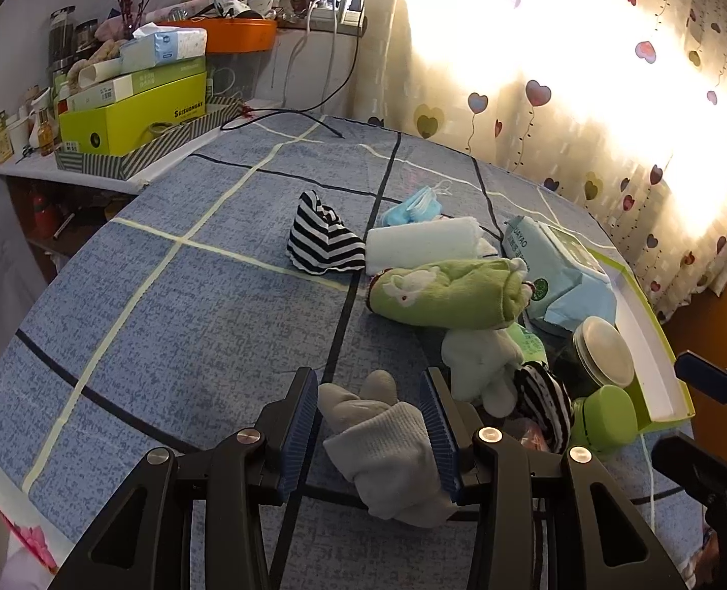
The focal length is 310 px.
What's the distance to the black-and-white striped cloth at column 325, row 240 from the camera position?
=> 9.8 in
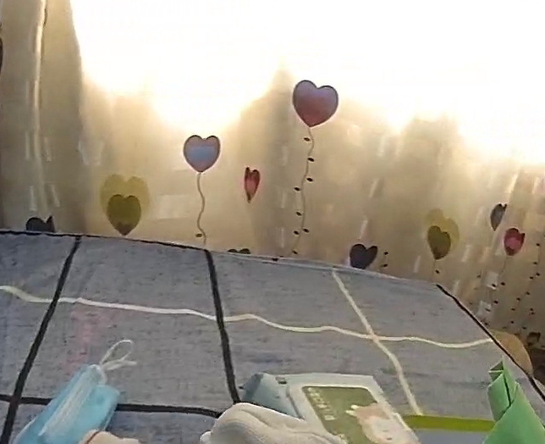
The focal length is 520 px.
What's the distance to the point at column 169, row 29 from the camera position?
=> 24.4 in
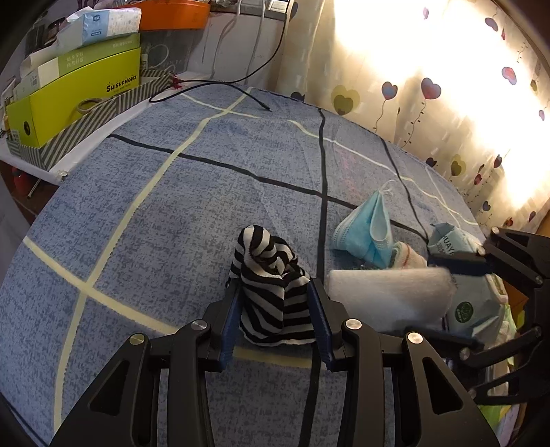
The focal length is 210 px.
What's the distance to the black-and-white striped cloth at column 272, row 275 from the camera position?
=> 4.3 in
